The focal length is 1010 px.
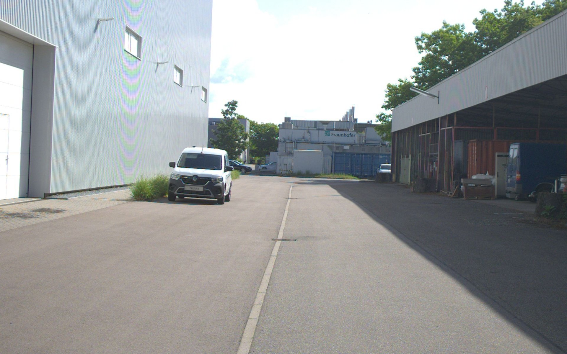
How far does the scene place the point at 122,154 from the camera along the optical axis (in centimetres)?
3924

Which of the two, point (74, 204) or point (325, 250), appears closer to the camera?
point (325, 250)

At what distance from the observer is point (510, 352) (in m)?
8.14

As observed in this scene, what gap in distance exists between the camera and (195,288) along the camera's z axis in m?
11.7

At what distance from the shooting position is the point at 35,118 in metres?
29.1

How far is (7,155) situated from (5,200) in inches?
46.4

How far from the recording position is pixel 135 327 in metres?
8.89

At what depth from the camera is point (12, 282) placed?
36.7 ft

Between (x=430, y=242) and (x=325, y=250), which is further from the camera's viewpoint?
(x=430, y=242)

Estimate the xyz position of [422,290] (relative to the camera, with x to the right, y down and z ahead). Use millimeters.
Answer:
(1663, 1375, 11917)

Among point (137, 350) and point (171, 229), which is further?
point (171, 229)

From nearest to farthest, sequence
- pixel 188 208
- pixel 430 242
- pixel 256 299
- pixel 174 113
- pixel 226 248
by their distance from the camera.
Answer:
pixel 256 299 < pixel 226 248 < pixel 430 242 < pixel 188 208 < pixel 174 113

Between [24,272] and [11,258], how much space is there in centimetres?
157

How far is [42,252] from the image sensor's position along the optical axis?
580 inches

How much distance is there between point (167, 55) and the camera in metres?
50.1

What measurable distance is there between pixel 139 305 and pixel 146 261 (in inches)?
163

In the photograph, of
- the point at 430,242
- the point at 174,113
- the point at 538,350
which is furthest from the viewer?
the point at 174,113

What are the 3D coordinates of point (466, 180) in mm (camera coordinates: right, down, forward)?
(8463, 308, 46367)

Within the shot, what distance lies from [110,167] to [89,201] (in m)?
8.19

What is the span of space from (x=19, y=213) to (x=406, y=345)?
15222 millimetres

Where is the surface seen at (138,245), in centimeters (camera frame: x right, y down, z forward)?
(-237, 119, 1679)

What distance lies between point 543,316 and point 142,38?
3503 cm

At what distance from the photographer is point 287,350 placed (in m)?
8.19
